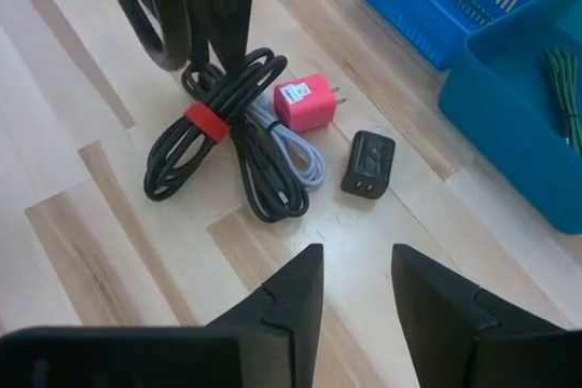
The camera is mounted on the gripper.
(1) Work out how far the gripper fingertips are from the small black adapter near (369, 171). Use centimeters. Reply in plain English.
Solution: The gap from the gripper tips to the small black adapter near (369, 171) is around 14.2 cm.
